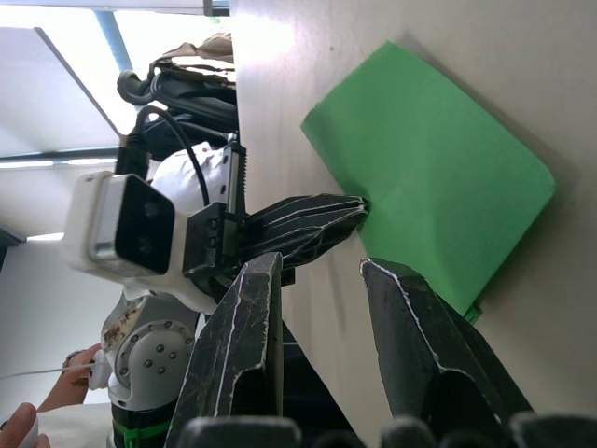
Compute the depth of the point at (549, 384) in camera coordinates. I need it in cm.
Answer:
approximately 9 cm
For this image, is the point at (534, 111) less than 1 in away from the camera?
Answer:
no
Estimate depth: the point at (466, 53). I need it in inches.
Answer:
approximately 4 in
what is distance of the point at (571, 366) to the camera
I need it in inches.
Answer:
approximately 3 in
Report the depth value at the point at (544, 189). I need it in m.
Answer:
approximately 0.08 m
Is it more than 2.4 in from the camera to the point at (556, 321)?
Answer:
yes
